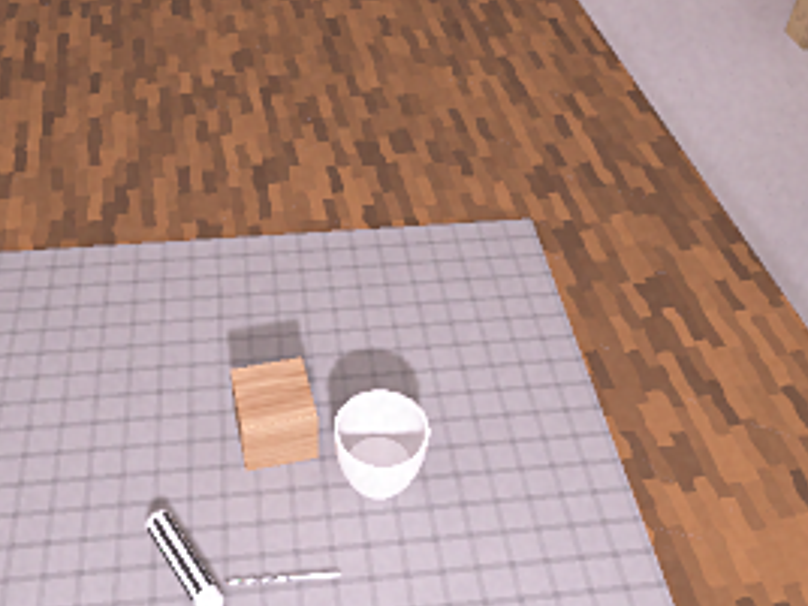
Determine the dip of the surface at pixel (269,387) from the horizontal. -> 0 deg
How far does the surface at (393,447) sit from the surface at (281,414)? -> 7 centimeters
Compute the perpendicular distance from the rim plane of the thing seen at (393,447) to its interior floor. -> 3 centimeters
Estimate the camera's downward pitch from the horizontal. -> 48 deg
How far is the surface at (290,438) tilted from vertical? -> 0 deg
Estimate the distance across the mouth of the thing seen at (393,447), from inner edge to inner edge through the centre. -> 5 centimeters
